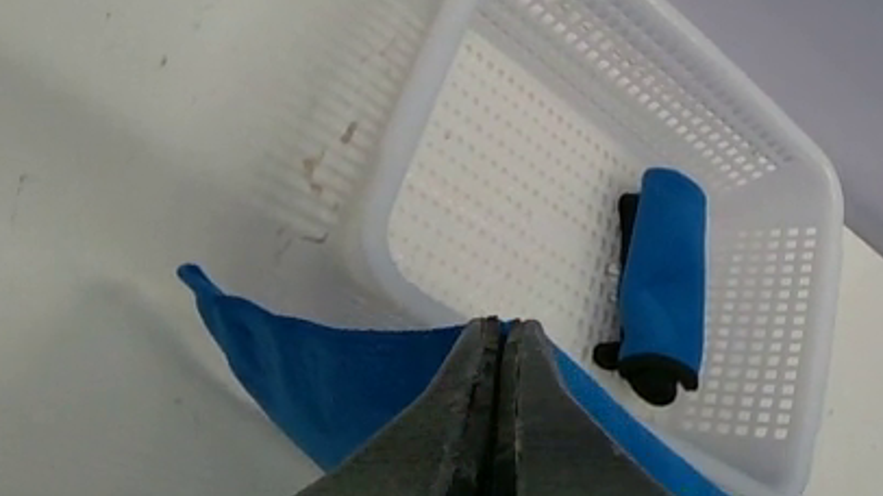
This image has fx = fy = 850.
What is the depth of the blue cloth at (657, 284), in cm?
59.0
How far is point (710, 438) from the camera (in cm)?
57.2
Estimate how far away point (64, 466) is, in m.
0.367
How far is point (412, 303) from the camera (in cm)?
37.9
